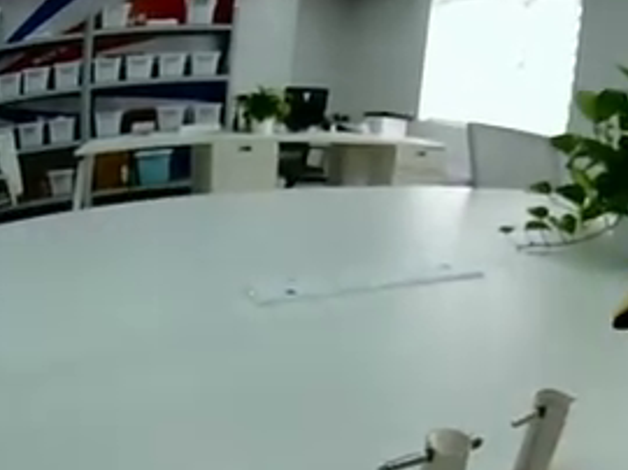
**Which one's nearer, the point at <512, 138> or the point at <291, 70>?**
The point at <512, 138> is closest.

**Can you tell how far the point at <622, 96> is from the camera (millimeters)? A rough figure will do.**
About 736 millimeters from the camera.

**Estimate the real-world distance between the point at <429, 426> and the point at <345, 240>. In millimeters, please. A rough figure will do.**
The distance is about 441 millimeters.

**Please report the distance between the lens and the point at <119, 403>. In millimeters, please. A rough figure will do.**
Maybe 313 millimeters.

**Depth of the point at <87, 338> from the viewer (millimeters)? A rough figure will do.**
That's 408 millimeters.

**Who's closer to the camera, the point at <429, 426> or the point at <345, 240>?**
I'd say the point at <429, 426>.

